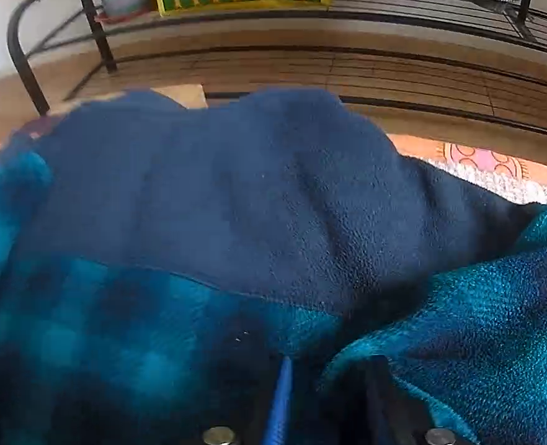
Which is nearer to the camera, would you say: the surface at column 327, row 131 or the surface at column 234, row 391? surface at column 234, row 391
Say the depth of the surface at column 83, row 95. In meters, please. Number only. 0.973
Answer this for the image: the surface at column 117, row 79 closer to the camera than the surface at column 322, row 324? Nope
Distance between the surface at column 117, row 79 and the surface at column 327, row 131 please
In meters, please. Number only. 0.977
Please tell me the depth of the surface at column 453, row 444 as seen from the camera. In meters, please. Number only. 0.064
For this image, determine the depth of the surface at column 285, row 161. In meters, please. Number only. 0.203
